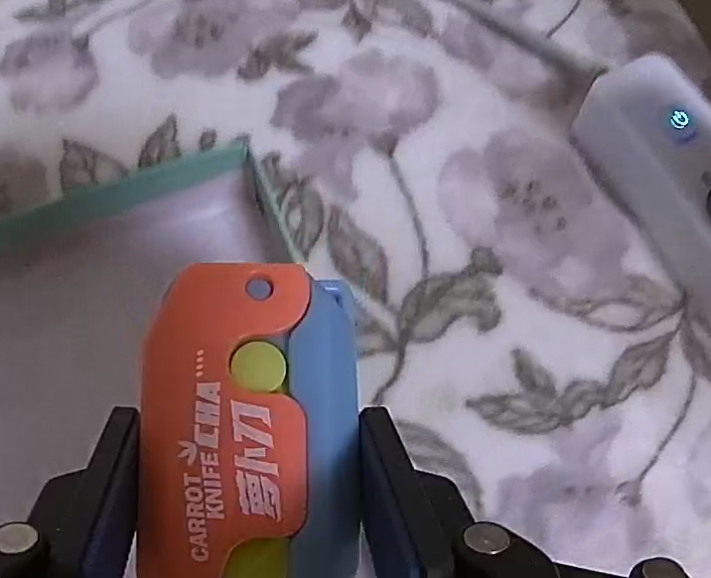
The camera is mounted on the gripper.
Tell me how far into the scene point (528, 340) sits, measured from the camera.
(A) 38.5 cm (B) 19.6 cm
B
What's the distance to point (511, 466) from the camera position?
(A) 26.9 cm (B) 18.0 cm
B
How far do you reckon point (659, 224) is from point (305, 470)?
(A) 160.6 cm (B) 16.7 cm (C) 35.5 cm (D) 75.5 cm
B
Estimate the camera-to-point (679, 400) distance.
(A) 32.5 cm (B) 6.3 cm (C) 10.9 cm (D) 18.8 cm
D
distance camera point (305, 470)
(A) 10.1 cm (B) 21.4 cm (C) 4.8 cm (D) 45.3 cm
A
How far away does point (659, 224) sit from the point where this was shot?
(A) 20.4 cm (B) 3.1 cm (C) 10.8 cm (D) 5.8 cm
A
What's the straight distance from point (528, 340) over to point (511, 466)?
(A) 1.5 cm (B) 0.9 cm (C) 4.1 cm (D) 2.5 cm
C
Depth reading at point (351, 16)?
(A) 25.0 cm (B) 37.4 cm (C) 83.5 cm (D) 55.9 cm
A
